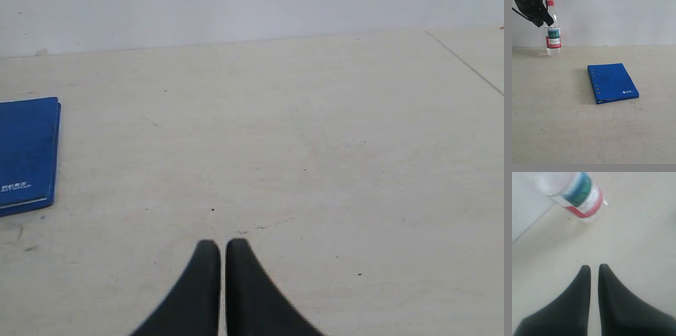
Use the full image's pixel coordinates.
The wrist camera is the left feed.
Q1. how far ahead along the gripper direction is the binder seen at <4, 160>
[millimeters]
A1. 287

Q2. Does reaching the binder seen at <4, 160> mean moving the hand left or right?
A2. left

